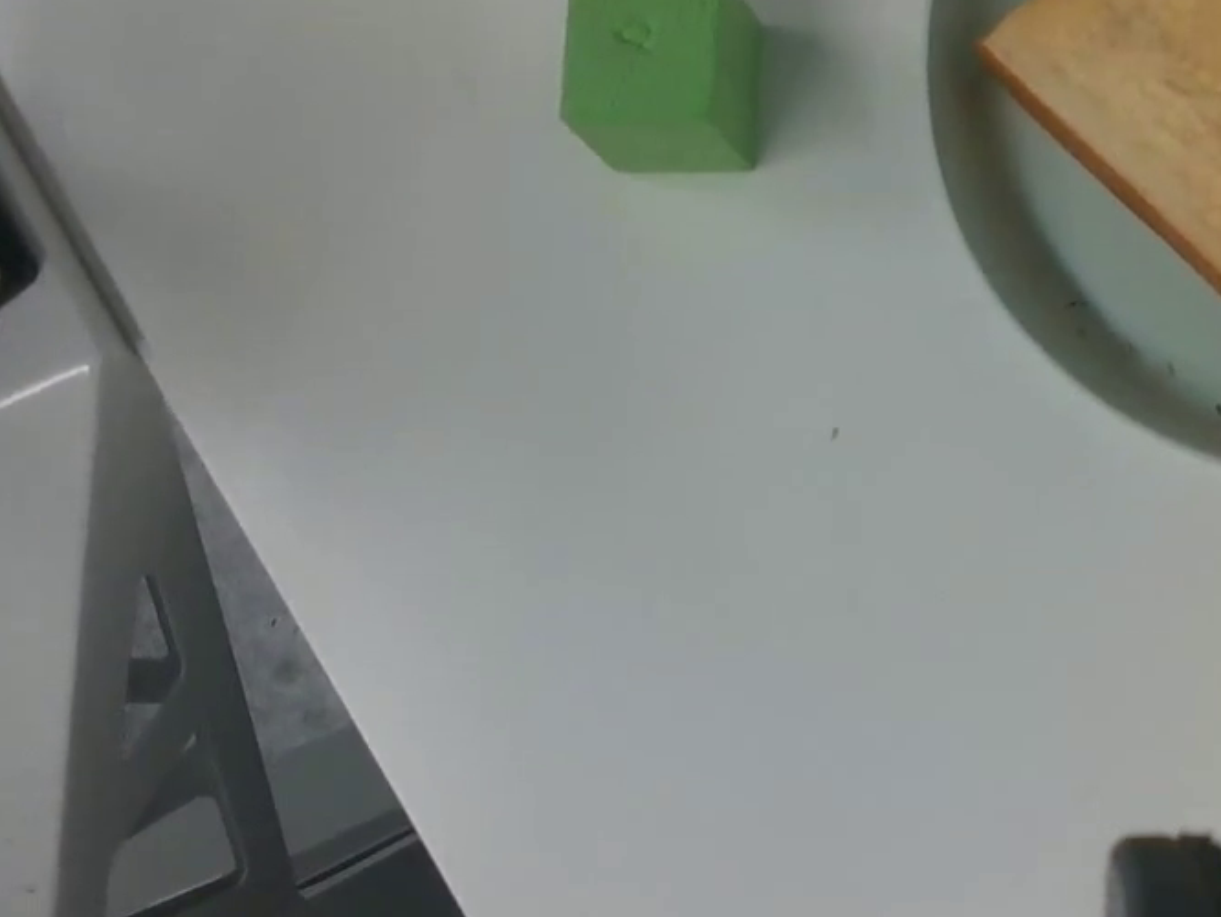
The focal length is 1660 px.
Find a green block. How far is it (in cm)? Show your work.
Pixel: (664, 41)
Endpoints: (563, 66), (759, 66)
Size in pixels = 759 − 563 = 196 px
Physical size ≈ 4.4 cm
Depth = focal length × physical size ÷ size in pixels = 1660 × 4.4 ÷ 196 = 37.3 cm
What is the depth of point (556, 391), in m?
0.390
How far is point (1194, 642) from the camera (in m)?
0.350
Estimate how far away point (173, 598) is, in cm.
46.9
